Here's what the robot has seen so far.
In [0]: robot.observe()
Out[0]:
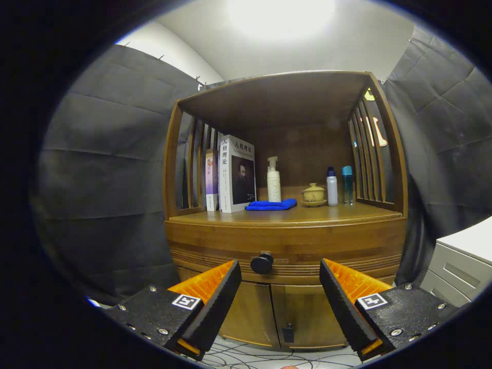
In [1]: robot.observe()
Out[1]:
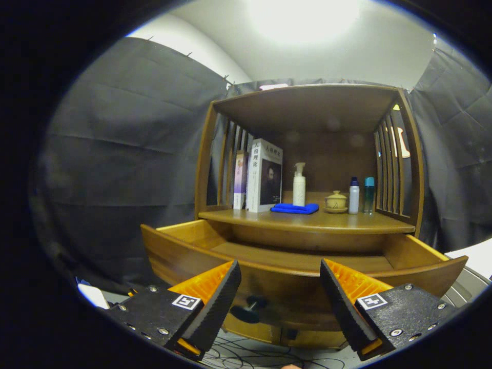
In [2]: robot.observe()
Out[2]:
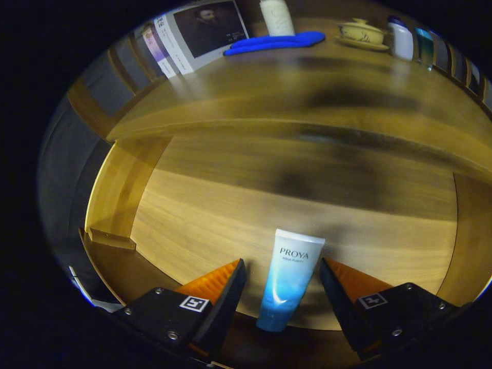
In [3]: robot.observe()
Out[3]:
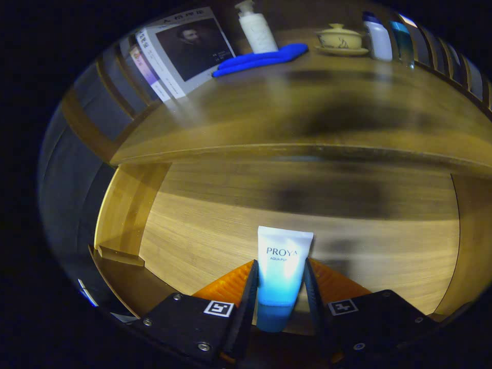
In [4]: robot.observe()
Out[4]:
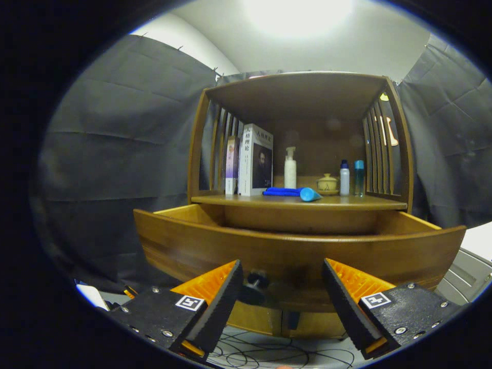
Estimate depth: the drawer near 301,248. About 158mm.
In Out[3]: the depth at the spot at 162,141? About 156mm.
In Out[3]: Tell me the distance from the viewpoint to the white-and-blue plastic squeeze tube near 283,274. About 115mm.
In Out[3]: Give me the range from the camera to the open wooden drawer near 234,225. About 198mm.
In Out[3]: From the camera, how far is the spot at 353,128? About 74mm.
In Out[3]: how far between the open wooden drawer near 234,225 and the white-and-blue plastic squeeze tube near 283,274 About 96mm.
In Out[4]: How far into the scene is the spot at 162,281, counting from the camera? About 883mm.
